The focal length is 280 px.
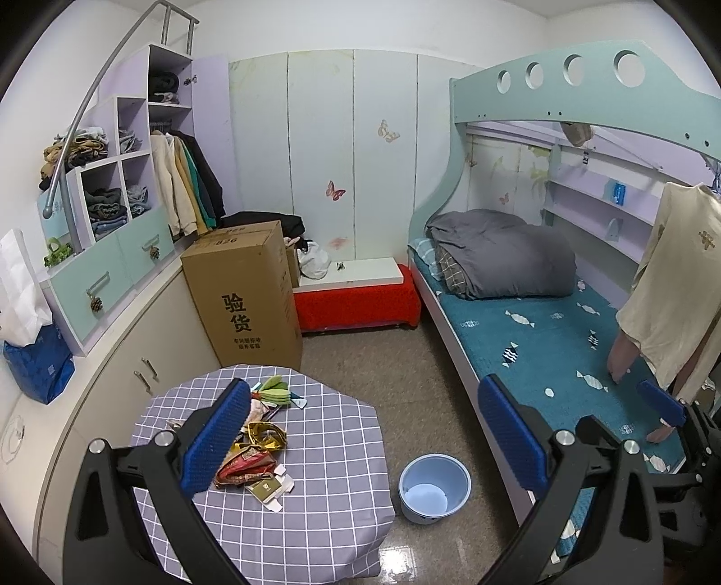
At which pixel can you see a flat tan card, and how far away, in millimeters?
(266, 486), 360 millimeters

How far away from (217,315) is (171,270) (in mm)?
324

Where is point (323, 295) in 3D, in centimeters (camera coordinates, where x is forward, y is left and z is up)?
(162.5, 23.2, 2.7)

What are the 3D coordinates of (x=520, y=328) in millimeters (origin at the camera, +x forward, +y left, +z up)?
(1157, -747, -132)

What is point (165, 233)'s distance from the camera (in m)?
1.04

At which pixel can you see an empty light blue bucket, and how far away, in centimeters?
(435, 488), 91.6 centimeters

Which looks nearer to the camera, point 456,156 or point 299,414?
point 299,414

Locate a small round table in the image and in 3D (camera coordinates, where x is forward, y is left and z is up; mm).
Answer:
[316, 504], at (366, 79, -341)

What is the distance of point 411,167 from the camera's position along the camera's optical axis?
1.61 metres

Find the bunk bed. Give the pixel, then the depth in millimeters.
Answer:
[540, 342], 1056 millimeters

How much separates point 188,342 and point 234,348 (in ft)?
0.92

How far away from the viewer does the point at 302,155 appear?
4.936 ft

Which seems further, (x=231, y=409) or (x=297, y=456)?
(x=297, y=456)

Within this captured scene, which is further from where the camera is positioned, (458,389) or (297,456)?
(458,389)

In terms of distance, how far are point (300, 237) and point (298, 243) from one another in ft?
0.15

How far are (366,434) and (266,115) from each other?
1.72 meters

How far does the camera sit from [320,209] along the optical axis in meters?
1.71

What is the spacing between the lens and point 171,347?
3.163 ft

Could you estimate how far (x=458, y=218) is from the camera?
1622 mm

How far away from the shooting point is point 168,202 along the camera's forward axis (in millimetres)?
1005

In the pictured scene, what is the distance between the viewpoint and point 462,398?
1.34 m

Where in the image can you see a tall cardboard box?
(245,294)
